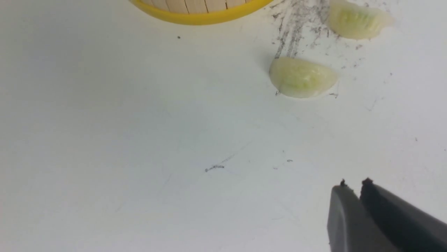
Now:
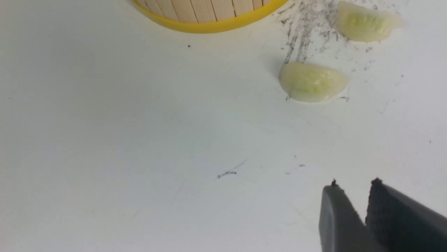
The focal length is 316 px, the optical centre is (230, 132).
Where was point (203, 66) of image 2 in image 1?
[192, 58]
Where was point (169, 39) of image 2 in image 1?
[158, 30]
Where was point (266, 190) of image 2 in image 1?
[253, 185]
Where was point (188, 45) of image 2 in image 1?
[178, 37]
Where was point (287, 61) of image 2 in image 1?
[277, 56]
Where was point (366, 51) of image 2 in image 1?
[356, 48]
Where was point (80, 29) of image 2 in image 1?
[67, 17]
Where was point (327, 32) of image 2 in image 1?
[318, 28]
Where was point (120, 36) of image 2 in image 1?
[108, 25]
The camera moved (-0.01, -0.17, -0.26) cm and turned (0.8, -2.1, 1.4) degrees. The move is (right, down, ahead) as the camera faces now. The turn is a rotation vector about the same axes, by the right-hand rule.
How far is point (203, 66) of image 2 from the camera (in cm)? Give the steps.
In image 1: (192, 58)
Lens distortion: small
With the camera's turn undone = (192, 58) rotated by (-0.8, 2.1, -1.4) degrees = (202, 64)
Parallax in y = 64 - 66 = -2 px, too small to triangulate
Depth ≈ 31.3 cm
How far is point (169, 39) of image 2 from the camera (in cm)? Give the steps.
In image 1: (158, 30)
Lens distortion: small
With the camera's turn undone = (158, 30) rotated by (-0.8, 2.1, -1.4) degrees = (168, 37)
Parallax in y = 37 - 39 = -2 px, too small to triangulate
Depth ≈ 33.2 cm
